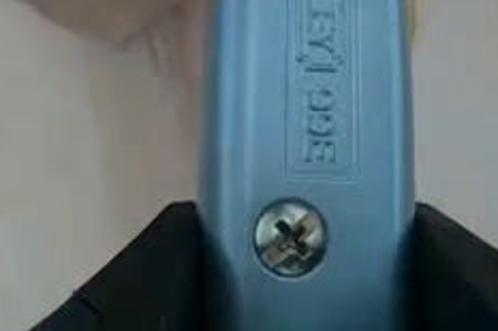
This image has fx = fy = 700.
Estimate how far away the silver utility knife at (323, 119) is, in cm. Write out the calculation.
True size ≈ 2.7 cm
Opposite edges: (206, 119), (409, 119)
Size in the image = 409 - 206 = 203 px
Depth = focal length · true size / size in the image = 700 · 2.7 / 203 = 9.3 cm
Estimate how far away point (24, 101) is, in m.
0.224
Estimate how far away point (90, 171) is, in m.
0.220
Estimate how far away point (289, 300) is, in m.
0.084
